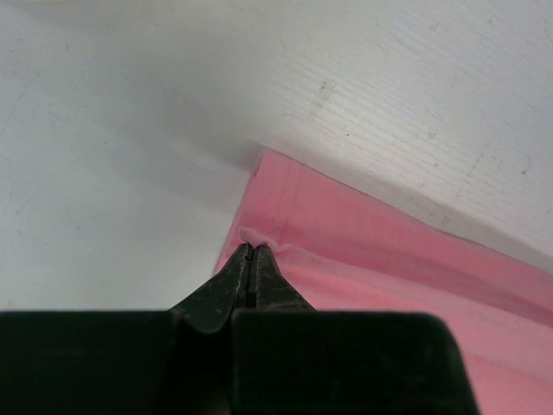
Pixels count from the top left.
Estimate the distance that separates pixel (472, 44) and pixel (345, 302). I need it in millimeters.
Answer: 177
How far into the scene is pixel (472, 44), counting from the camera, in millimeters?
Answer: 206
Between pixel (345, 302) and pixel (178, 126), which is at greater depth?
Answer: pixel (345, 302)
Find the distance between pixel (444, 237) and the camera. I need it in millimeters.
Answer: 239
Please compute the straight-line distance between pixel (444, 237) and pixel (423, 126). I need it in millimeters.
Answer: 76
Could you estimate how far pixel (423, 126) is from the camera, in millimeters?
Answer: 218
